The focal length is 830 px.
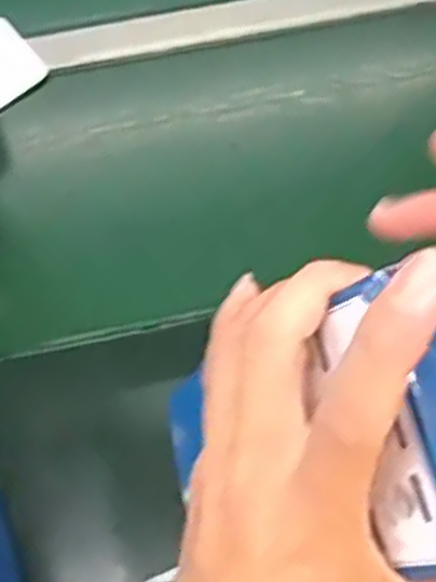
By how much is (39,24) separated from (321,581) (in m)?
0.838

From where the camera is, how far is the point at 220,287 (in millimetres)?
720

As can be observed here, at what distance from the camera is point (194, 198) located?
0.713 metres

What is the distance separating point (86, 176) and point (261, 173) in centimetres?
15.0

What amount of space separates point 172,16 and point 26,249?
24.7 cm

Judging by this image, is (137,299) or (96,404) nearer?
(96,404)

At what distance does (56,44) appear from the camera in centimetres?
71.7

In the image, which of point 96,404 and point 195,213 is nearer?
point 96,404

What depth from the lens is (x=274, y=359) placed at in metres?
0.231

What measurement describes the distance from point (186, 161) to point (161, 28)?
0.128m

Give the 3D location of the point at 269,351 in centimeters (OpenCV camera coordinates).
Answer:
(1.4, 1.7, 23.1)

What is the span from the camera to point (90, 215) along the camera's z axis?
2.329 ft

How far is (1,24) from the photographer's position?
2.284 ft

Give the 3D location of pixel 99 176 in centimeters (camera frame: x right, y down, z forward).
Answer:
(-10.2, -9.9, 70.6)

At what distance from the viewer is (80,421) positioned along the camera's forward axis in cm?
60.0

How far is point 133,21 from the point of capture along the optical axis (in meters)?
0.738

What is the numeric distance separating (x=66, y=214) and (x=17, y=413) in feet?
0.630

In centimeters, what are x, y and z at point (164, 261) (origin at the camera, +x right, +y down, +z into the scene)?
(-4.7, -2.6, 72.0)

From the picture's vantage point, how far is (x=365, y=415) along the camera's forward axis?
0.194 m

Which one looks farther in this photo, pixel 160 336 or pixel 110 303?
pixel 110 303

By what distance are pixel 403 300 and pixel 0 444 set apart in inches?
17.82
